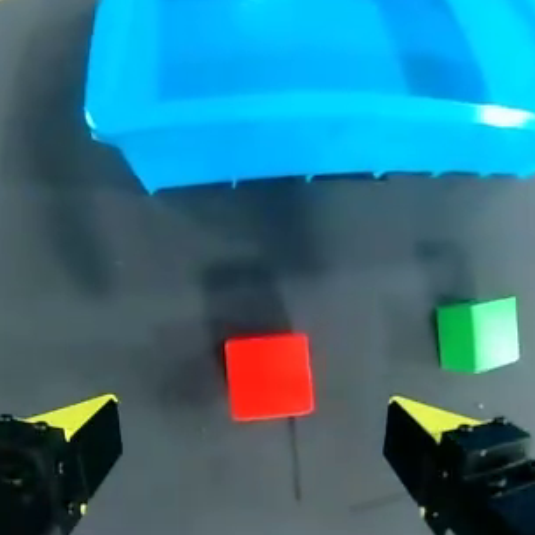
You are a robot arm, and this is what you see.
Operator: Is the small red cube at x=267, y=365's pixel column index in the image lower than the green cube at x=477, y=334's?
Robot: yes
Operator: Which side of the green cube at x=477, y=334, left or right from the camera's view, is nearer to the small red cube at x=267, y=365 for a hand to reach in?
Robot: left
